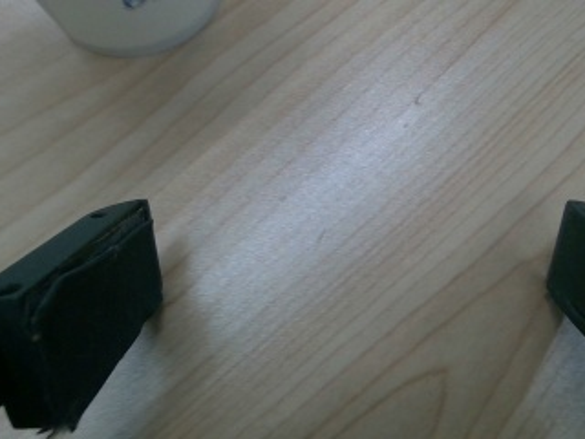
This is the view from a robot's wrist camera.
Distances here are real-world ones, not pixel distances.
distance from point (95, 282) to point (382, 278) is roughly 6.1 centimetres
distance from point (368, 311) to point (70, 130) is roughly 9.6 centimetres
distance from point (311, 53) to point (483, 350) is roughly 9.5 centimetres
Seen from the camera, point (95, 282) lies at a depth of 6.8 centimetres.
